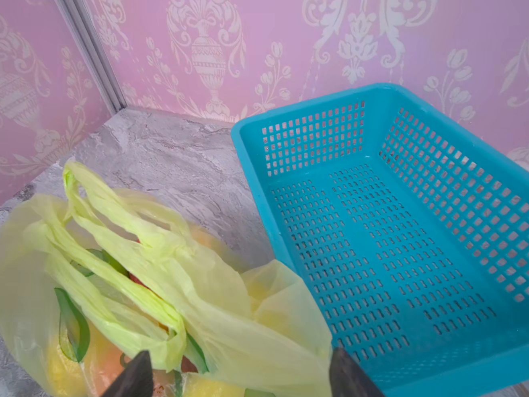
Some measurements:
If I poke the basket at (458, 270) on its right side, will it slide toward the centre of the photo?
yes
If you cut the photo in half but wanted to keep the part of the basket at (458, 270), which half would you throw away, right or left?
left
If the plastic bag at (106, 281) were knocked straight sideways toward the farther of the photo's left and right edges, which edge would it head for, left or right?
right
